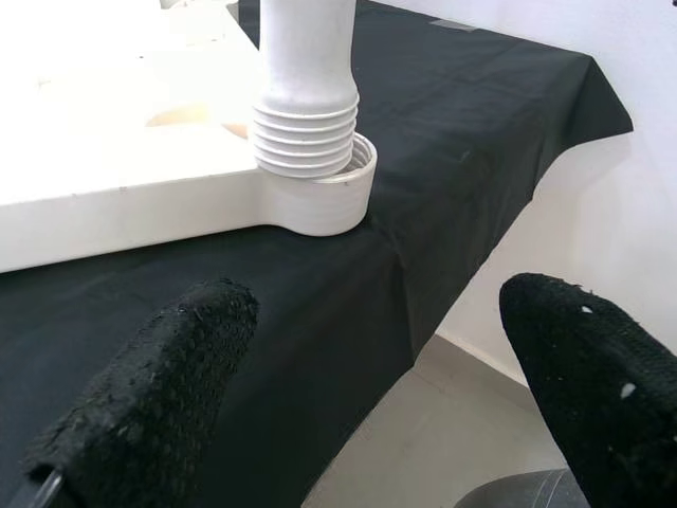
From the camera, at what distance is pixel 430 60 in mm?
488

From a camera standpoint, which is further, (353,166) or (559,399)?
(353,166)

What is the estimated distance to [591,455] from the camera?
0.07 metres

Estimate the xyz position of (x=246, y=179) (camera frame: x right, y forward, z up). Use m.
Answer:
(-0.051, 0.229, 0.039)

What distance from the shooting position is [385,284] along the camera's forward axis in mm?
265

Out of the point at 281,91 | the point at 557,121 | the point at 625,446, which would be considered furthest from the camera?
the point at 557,121

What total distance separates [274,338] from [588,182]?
61.4 centimetres

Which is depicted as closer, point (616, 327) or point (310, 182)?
point (616, 327)

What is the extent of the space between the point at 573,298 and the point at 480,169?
275 mm

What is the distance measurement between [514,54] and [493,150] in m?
0.23

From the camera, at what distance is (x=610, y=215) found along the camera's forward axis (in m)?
0.65

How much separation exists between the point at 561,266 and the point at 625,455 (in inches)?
30.65

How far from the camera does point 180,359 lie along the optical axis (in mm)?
67

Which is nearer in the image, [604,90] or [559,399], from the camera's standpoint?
[559,399]

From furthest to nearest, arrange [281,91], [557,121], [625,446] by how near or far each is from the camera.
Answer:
1. [557,121]
2. [281,91]
3. [625,446]

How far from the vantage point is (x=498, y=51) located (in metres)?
0.52

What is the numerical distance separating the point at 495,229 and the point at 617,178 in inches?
13.88

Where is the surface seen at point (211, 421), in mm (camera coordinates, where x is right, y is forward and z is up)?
(-24, 76, -30)

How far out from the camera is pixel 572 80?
1.627ft

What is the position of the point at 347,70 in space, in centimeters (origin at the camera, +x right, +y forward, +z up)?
(0.2, 19.7, 8.4)

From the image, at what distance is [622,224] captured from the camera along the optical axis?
2.132ft

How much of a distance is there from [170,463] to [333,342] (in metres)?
0.18

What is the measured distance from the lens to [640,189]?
0.61 meters
